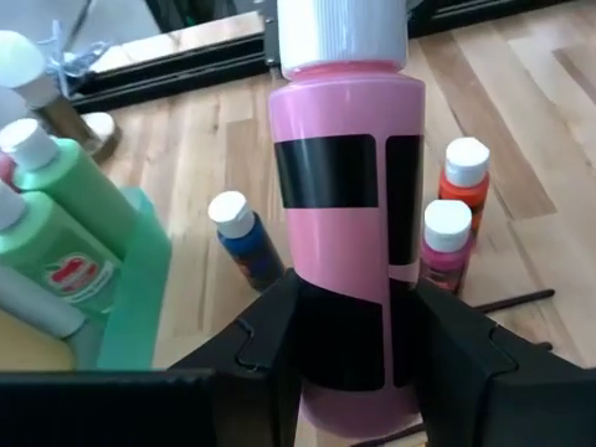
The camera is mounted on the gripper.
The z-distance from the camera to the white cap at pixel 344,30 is 75 mm.
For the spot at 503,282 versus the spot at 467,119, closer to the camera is the spot at 503,282.
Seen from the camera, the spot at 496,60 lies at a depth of 454 mm.
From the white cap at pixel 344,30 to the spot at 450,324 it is 59 mm.
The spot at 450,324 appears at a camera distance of 73 mm.
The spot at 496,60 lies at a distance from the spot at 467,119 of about 108 mm.
